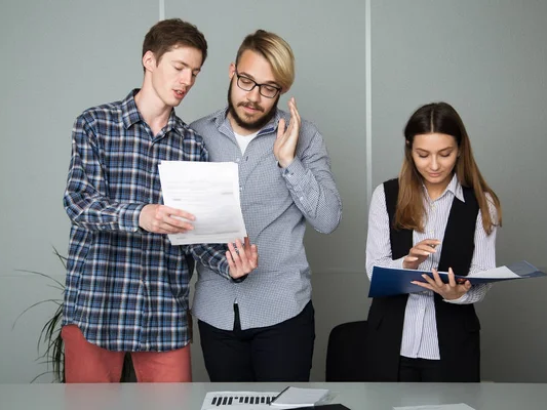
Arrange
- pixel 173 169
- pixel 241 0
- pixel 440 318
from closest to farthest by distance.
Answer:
pixel 173 169, pixel 440 318, pixel 241 0

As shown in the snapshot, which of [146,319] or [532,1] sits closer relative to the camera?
[146,319]

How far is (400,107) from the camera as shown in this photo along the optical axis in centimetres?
420

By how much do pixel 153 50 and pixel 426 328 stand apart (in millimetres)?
1357

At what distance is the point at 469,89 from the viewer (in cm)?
421

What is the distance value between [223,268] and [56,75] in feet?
7.42

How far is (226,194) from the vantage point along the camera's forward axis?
219cm

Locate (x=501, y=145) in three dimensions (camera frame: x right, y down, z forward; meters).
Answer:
(1.35, -0.35, 4.22)

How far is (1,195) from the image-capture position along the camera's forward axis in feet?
13.8

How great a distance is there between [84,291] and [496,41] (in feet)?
9.74

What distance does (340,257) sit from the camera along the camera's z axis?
4.22 meters

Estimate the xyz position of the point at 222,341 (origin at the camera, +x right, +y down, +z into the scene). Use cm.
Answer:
(-18, 49, 255)

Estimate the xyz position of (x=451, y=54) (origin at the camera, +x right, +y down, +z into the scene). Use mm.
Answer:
(1044, -884, 4201)

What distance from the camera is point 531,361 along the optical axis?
423 cm

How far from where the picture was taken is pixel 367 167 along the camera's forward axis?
165 inches

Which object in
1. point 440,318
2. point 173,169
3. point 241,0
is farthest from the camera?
point 241,0

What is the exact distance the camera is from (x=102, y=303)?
2.32 meters

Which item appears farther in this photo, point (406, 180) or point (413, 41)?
point (413, 41)

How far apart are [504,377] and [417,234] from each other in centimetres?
206

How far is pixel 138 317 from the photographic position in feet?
7.71

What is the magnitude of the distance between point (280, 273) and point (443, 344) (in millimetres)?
622

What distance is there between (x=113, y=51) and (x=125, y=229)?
2.25 meters
